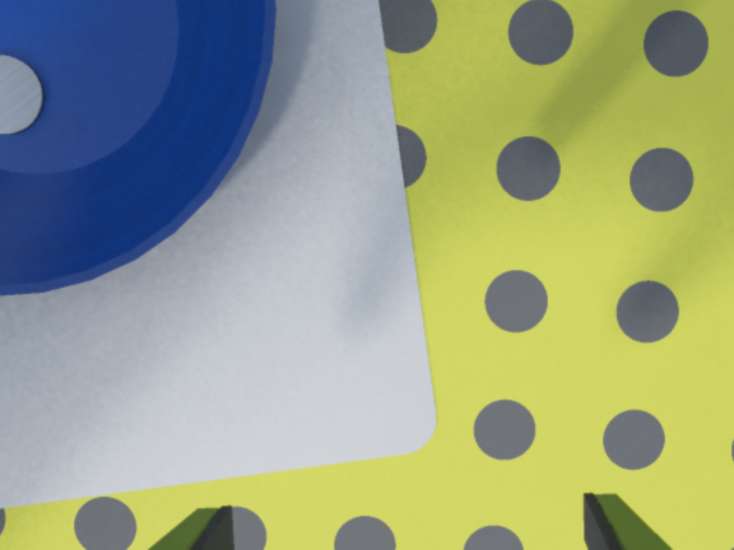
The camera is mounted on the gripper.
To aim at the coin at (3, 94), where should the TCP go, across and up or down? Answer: 12.7 centimetres left and 10.4 centimetres up, roughly.
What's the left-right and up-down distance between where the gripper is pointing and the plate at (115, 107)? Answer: Needs 9.4 centimetres left and 10.1 centimetres up to point at the plate at (115, 107).
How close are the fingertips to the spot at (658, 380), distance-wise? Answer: I estimate 10.5 centimetres.
